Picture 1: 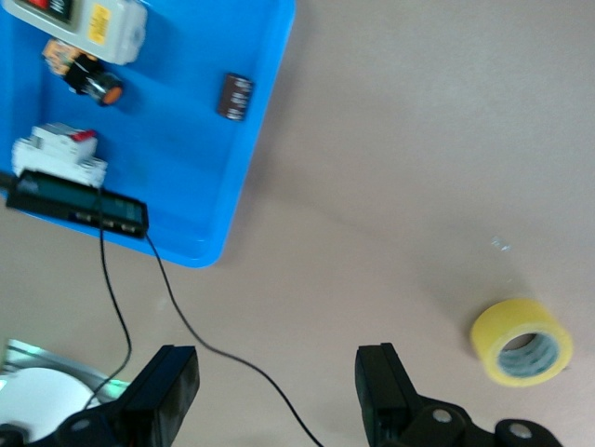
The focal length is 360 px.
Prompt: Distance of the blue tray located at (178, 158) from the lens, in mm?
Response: 417 millimetres

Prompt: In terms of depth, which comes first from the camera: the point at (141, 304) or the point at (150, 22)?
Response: the point at (150, 22)

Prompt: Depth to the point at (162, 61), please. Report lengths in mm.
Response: 373 millimetres

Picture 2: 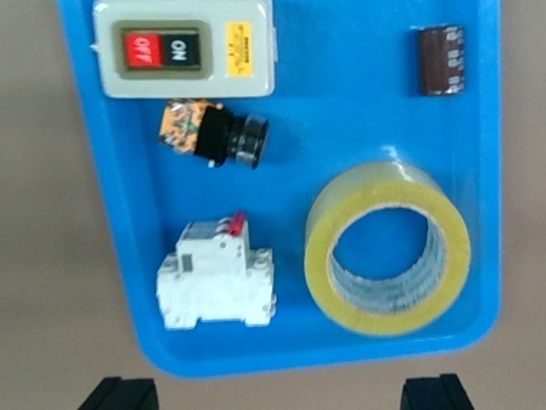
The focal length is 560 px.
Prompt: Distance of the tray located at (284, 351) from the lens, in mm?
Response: 415 millimetres

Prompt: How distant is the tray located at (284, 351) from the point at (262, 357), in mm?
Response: 16 millimetres

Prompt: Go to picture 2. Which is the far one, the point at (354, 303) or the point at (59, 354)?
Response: the point at (59, 354)

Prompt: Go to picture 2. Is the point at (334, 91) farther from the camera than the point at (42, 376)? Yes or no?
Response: no

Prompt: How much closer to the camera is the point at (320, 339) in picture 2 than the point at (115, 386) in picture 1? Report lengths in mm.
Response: 167 millimetres

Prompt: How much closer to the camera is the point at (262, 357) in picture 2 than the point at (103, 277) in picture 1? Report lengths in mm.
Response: 79 millimetres

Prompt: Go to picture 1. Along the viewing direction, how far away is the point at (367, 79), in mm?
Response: 372 millimetres

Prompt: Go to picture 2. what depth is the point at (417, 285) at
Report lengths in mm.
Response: 392 millimetres

